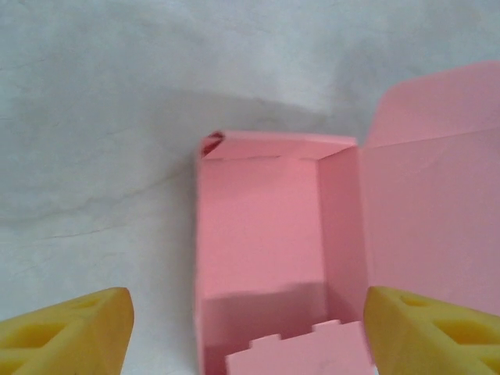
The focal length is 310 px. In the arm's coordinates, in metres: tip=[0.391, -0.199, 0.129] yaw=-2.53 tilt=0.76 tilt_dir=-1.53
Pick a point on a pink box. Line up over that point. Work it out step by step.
Pink box: pixel (311, 219)
Where the gripper would land: (166, 272)
Gap right in the picture ≈ 0.108 m
Gap up in the picture ≈ 0.034 m
Picture right, in the arm's axes = (cos(yaw), sin(yaw)) = (cos(-2.53), sin(-2.53)) = (-0.819, -0.574)
Picture up, in the arm's axes = (-sin(yaw), cos(yaw)) = (0.574, -0.819)
Move = gap right * picture right + gap up * picture up = 0.108 * (-0.819, -0.574) + 0.034 * (0.574, -0.819) = (-0.069, -0.090) m
Goal = tip + move = (0.391, -0.199) + (-0.069, -0.090) = (0.322, -0.289) m
Distance to move = sqrt((-0.069)^2 + (-0.090)^2) = 0.113 m
Lined up already (within 0.02 m)? 0.113 >= 0.02, so no
